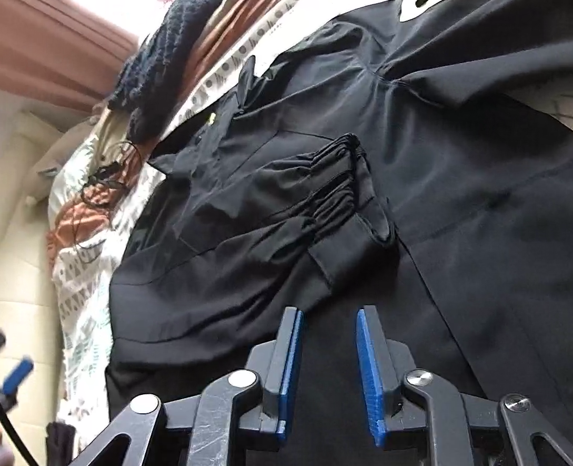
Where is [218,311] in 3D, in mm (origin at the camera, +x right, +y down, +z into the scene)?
(-51, 57, 231)

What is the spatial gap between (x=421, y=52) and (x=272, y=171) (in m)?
0.14

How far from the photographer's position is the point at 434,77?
0.503 feet

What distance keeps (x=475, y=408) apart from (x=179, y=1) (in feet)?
3.22

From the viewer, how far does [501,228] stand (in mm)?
113

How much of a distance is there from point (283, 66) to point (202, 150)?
0.16 metres

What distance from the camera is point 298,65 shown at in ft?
1.07

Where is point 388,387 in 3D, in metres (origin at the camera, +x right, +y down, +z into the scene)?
(0.024, 0.038, 0.071)

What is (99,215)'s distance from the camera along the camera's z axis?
84.7 centimetres

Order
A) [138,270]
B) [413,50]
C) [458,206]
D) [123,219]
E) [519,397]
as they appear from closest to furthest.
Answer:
[519,397] < [458,206] < [413,50] < [138,270] < [123,219]

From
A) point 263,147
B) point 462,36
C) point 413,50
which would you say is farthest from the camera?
point 263,147

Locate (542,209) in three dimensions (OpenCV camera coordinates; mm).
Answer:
(101, -10, 100)

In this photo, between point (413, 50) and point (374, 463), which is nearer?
point (374, 463)

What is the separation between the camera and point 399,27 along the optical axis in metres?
0.23

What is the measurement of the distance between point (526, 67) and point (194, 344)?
0.28 m

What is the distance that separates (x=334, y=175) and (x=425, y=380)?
0.14 m

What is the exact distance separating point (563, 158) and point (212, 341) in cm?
24.0

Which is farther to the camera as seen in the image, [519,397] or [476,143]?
[476,143]

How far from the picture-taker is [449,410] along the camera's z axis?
5.9cm

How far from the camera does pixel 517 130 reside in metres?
0.12

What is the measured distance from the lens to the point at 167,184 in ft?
1.50

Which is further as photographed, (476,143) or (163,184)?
(163,184)

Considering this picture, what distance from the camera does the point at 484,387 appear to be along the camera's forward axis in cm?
9.1
